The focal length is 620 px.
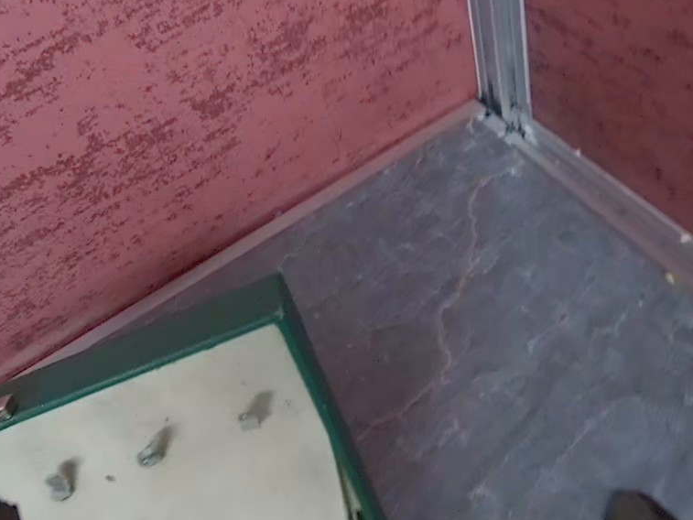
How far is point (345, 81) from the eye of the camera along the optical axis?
0.517 meters

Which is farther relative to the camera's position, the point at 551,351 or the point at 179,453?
the point at 551,351

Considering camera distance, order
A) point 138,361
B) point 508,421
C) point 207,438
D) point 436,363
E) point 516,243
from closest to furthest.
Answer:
point 138,361 → point 207,438 → point 508,421 → point 436,363 → point 516,243

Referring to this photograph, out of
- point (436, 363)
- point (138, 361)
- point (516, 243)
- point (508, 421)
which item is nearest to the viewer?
point (138, 361)

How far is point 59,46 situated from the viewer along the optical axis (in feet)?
1.268

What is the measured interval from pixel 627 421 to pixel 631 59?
231 mm

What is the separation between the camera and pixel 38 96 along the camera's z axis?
0.400 m

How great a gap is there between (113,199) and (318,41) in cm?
20.2

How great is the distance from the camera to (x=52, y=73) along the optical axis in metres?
0.396

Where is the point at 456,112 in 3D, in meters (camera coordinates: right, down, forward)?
(0.104, -0.136, 0.595)

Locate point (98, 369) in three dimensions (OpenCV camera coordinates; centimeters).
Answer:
(-8.9, 3.5, 21.9)

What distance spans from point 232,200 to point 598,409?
12.54 inches

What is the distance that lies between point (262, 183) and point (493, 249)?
0.676 ft

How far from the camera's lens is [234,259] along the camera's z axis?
0.524m

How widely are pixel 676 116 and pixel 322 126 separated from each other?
0.268 m

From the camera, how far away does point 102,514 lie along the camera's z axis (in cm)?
24.6

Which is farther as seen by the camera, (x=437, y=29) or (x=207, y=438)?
(x=437, y=29)

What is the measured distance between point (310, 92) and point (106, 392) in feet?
1.124

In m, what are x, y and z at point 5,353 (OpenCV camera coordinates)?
(-0.293, 0.073, 0.518)

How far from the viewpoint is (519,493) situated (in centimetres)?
36.9

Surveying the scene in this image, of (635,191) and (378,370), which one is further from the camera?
(635,191)

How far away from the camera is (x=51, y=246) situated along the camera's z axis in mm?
477

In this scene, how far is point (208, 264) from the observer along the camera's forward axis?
1.740ft
